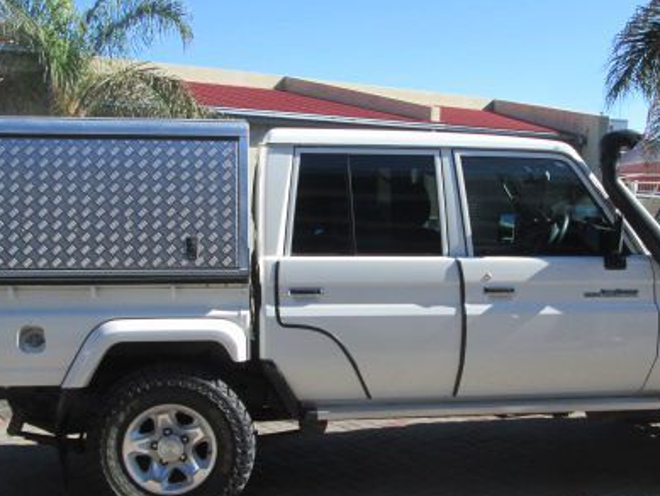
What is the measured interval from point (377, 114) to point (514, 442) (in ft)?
47.5

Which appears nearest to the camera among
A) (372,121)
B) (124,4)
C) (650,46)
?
(650,46)

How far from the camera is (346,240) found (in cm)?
483

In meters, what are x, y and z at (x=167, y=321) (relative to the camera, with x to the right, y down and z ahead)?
(-0.80, 0.36, 4.62)

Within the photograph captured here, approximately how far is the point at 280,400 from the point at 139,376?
2.45 feet

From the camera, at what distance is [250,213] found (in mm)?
4767

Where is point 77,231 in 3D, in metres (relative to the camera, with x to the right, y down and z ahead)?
(-1.22, -0.08, 4.60)

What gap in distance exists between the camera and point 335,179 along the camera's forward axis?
4.90 metres

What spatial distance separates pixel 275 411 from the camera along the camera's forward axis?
16.9ft

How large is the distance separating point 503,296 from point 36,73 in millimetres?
11136

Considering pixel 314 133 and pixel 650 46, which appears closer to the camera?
pixel 314 133

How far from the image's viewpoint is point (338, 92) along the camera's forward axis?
858 inches

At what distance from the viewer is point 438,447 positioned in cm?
621

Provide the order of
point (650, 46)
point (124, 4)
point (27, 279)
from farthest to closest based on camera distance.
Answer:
point (124, 4) → point (650, 46) → point (27, 279)

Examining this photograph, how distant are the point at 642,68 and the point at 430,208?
24.8 feet

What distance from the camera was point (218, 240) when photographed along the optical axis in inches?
182

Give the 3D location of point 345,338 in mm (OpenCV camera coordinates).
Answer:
(79, 464, 4738)

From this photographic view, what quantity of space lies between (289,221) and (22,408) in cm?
172

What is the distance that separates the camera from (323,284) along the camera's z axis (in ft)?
15.5

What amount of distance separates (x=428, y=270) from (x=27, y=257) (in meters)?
1.98

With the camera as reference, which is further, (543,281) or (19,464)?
(19,464)

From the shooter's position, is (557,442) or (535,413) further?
(557,442)

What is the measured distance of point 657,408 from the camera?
503 cm
